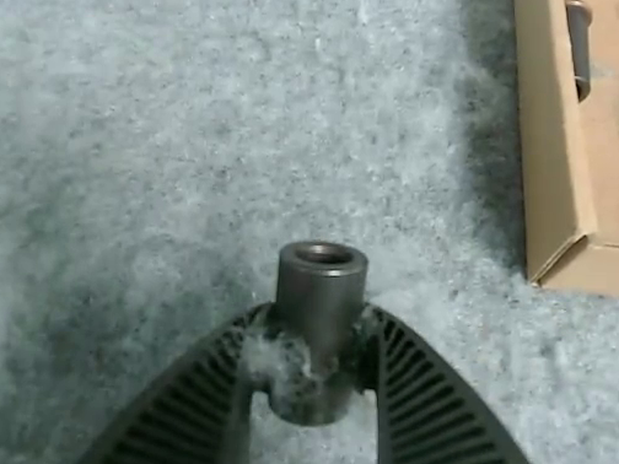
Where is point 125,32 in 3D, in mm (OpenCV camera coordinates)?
(-73, -80, 225)

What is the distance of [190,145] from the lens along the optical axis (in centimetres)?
20.2

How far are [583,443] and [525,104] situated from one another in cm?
11.7

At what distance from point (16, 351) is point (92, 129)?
0.080 meters

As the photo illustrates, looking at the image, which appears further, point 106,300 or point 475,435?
point 106,300

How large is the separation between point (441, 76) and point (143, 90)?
0.116m

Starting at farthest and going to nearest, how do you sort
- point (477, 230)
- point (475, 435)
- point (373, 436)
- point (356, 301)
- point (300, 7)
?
point (300, 7)
point (477, 230)
point (373, 436)
point (356, 301)
point (475, 435)

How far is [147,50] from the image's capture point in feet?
0.725

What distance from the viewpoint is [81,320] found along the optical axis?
17.4 cm

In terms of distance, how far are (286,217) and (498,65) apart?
0.362ft

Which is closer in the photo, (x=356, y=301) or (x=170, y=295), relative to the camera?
(x=356, y=301)

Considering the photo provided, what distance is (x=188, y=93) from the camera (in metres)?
0.212

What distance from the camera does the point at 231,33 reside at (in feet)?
0.741

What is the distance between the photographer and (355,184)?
0.641 feet

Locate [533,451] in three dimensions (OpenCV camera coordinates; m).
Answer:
(0.064, 0.063, 0.158)

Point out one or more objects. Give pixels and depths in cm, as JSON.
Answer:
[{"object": "dark sleeve", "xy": [319, 300], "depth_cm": 10.7}]

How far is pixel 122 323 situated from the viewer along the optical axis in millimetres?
173

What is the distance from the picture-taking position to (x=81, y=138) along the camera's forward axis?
20.3 cm
